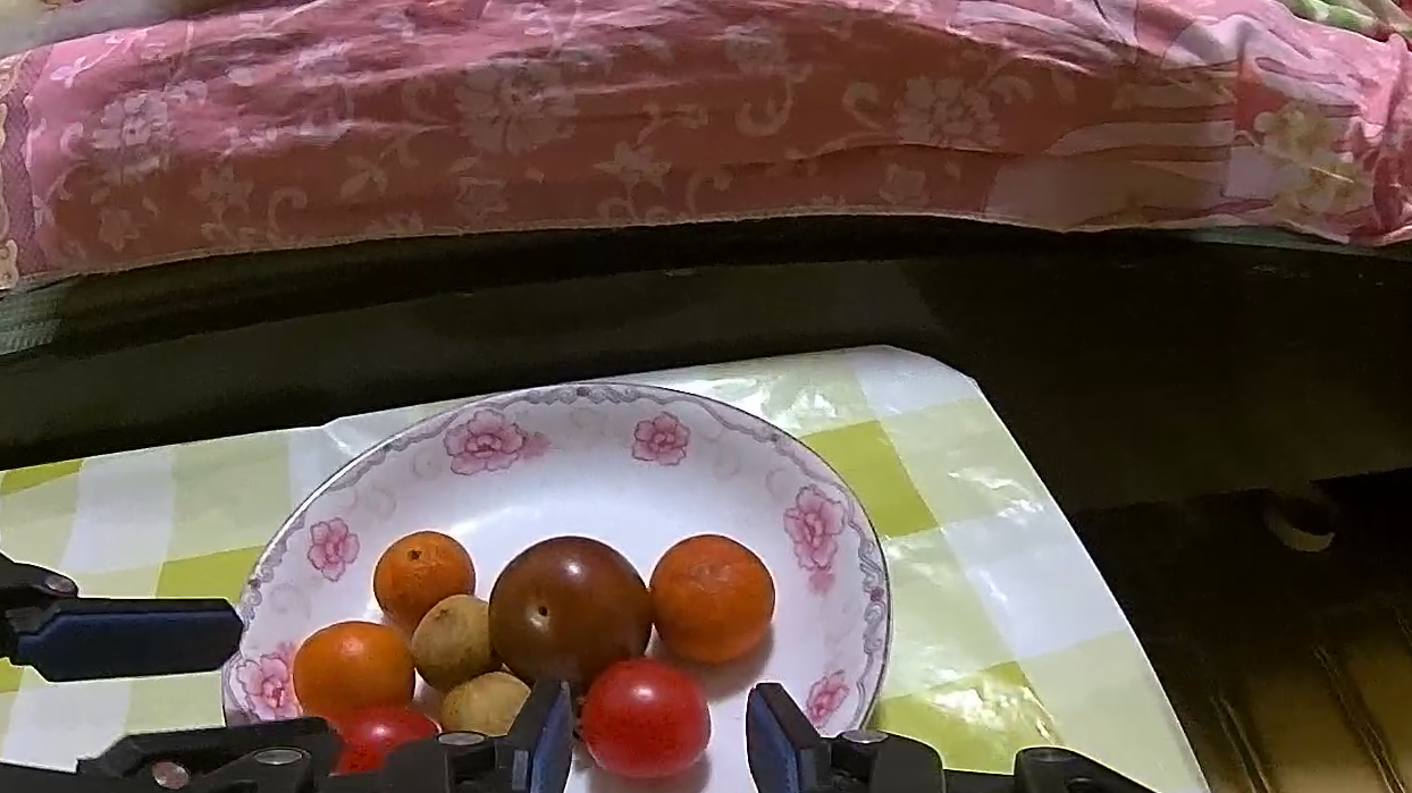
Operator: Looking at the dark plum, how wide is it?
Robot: The breadth of the dark plum is about 4.2 centimetres.
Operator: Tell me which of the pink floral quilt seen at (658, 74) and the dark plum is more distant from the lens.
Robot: From the camera's viewpoint, the farther of the pink floral quilt and the dark plum is the pink floral quilt.
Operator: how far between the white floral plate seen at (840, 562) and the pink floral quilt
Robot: From the white floral plate to the pink floral quilt it is 18.4 centimetres.
